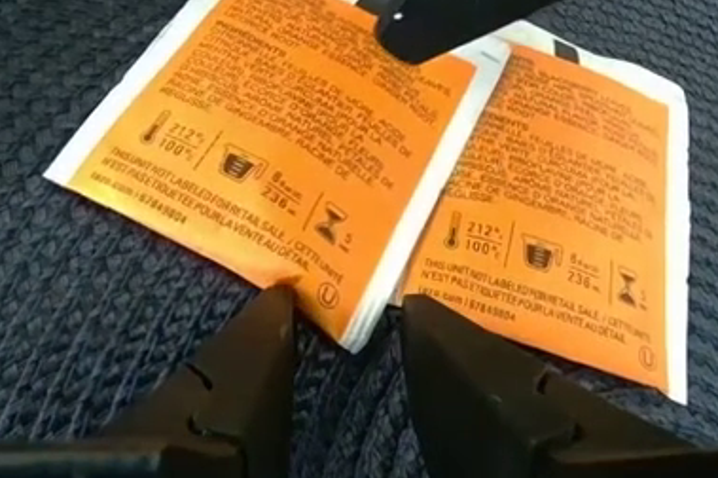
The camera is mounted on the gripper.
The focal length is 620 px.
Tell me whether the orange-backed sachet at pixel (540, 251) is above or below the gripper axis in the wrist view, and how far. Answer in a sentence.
Moving 11 millimeters up aligns it.
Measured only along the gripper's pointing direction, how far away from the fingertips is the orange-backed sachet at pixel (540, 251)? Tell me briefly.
Still 5 millimeters.
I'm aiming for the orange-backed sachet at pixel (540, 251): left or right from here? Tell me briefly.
Hmm, right.
